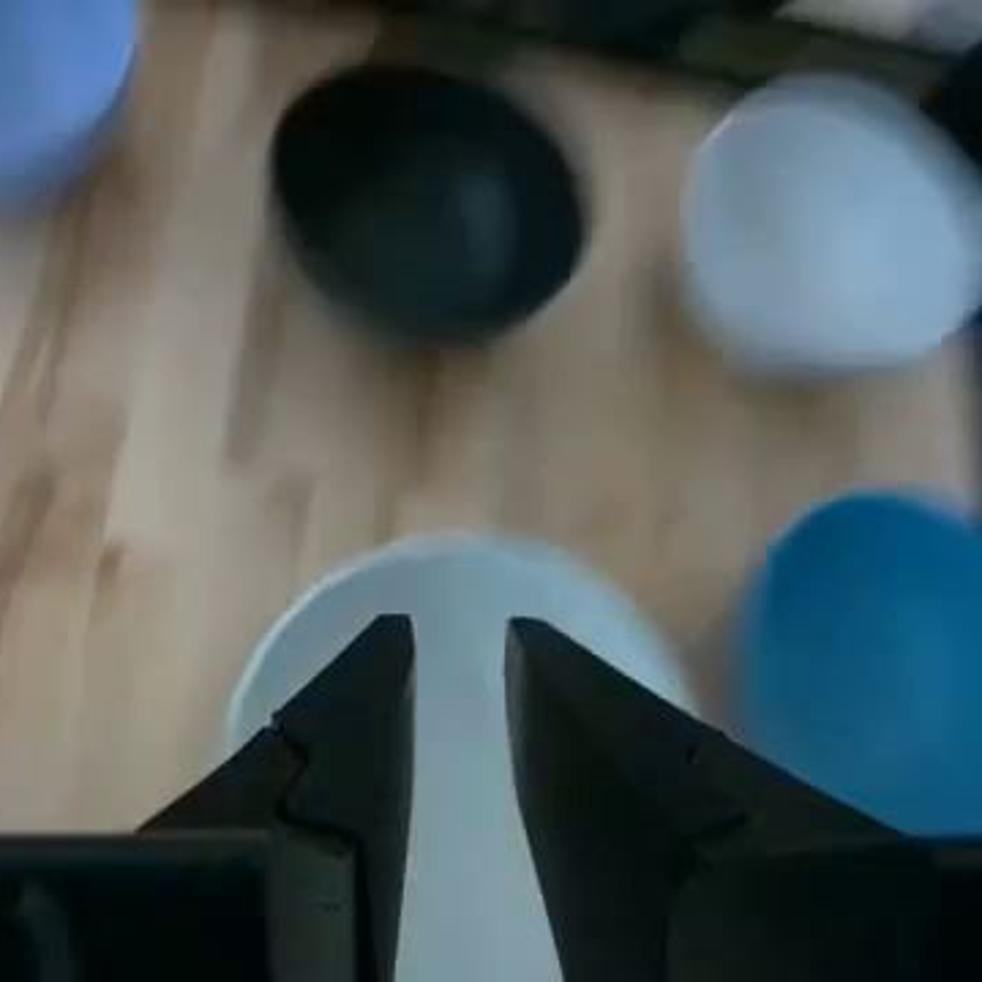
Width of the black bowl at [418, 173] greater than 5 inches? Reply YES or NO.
YES.
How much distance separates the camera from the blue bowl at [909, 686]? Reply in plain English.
16.5 inches or so.
